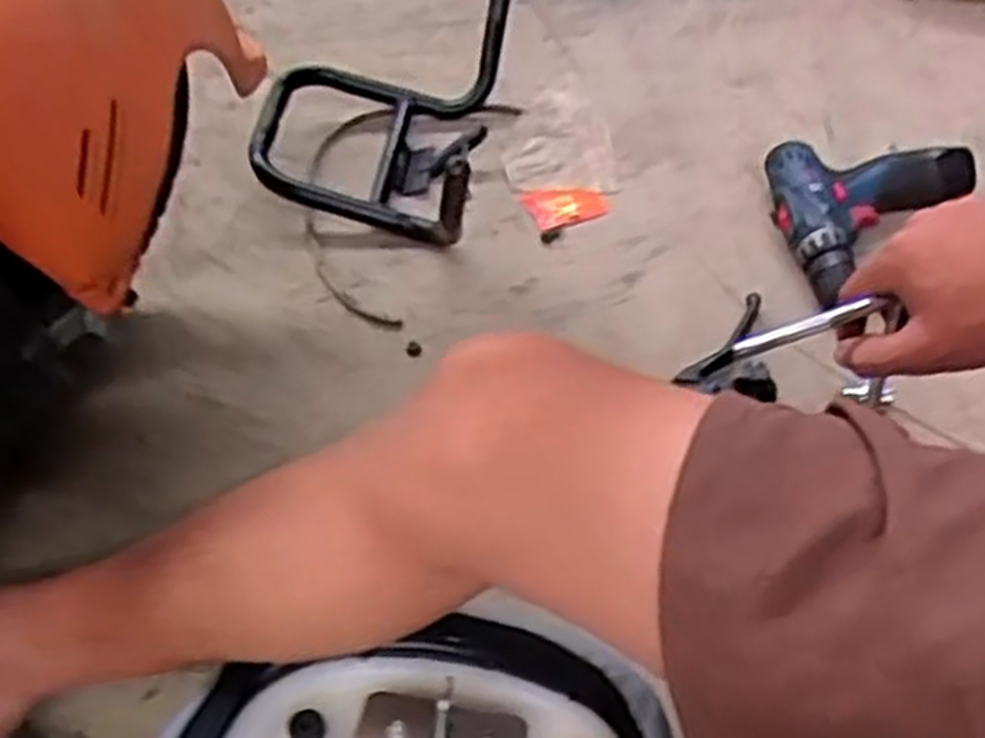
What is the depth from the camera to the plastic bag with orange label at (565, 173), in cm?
100.0
